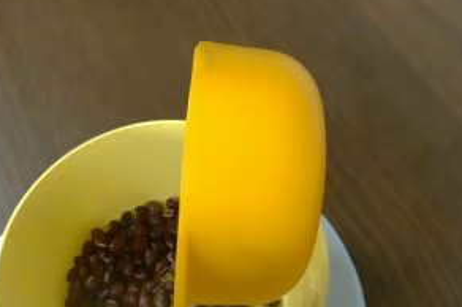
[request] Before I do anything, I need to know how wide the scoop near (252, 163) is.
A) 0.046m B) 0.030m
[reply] B
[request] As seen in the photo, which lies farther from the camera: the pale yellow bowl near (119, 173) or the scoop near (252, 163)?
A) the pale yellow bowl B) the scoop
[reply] A
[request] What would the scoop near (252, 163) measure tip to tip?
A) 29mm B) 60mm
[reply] B
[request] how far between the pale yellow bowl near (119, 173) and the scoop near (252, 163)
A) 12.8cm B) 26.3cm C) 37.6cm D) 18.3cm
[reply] A
